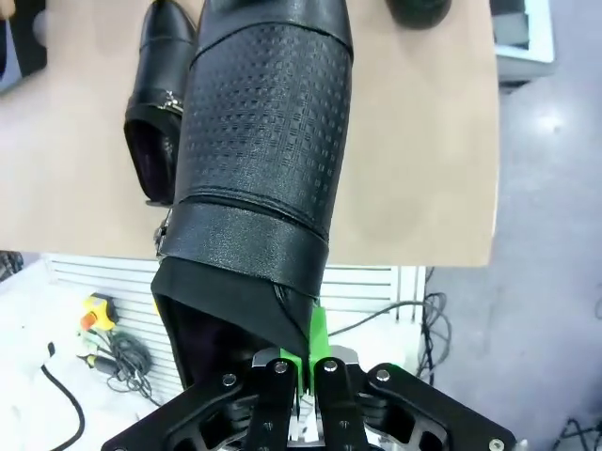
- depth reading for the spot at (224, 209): 109 mm.
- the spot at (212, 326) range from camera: 127 mm.
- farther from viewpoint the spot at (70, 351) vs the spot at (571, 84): The spot at (571, 84).
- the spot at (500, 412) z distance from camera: 1532 mm.
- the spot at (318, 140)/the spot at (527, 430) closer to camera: The spot at (318, 140).
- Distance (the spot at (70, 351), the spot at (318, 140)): 1005 mm.
